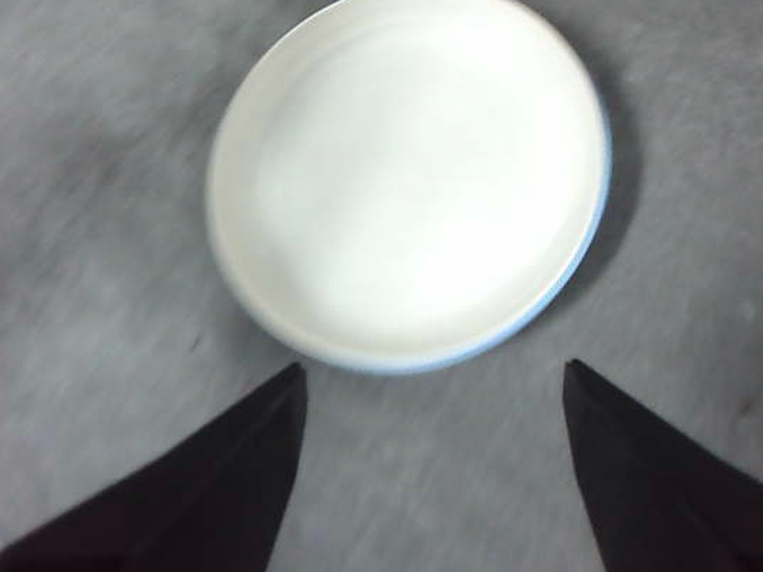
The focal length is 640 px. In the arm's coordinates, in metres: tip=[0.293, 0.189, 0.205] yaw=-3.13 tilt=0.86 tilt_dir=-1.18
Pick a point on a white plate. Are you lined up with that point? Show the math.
White plate: pixel (409, 168)
Where the gripper would land if lowered straight down: (593, 454)
Gap right in the picture ≈ -0.079 m
Gap up in the picture ≈ 0.145 m
Picture right, in the arm's axes = (cos(yaw), sin(yaw)) = (cos(-3.13), sin(-3.13)) = (-1.000, -0.012)
Picture up, in the arm's axes = (-sin(yaw), cos(yaw)) = (0.012, -1.000)
Move = gap right × picture right + gap up × picture up = -0.079 × (-1.000, -0.012) + 0.145 × (0.012, -1.000) = (0.081, -0.144) m
Goal = tip + move = (0.293, 0.189) + (0.081, -0.144) = (0.374, 0.045) m
Length of the move = √(0.081² + (-0.144)²) = 0.165 m
Lined up (within 0.02 m)? 0.165 ≥ 0.02, so no
